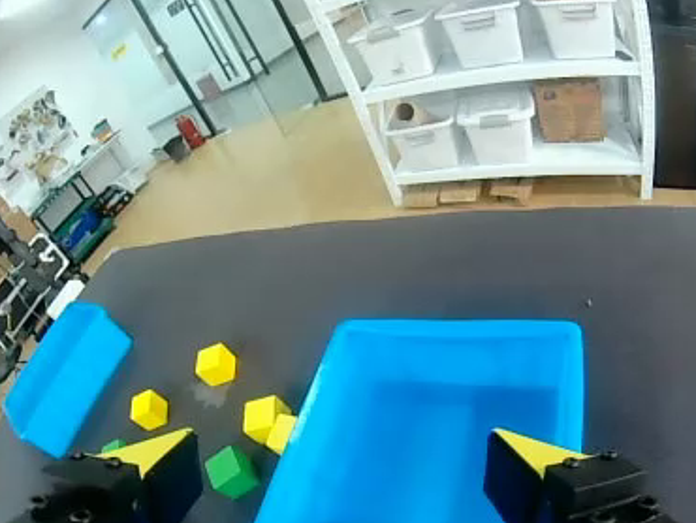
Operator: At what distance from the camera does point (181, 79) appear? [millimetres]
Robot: I'd say 3720 millimetres.
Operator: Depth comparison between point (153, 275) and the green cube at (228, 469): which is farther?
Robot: It's point (153, 275).
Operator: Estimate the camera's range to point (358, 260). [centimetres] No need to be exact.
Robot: The depth is 46 centimetres.
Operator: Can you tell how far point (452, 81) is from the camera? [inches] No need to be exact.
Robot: Somewhere near 51 inches.
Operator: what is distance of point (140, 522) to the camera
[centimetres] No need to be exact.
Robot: 6 centimetres from the camera.
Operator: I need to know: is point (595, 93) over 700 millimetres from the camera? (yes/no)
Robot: yes
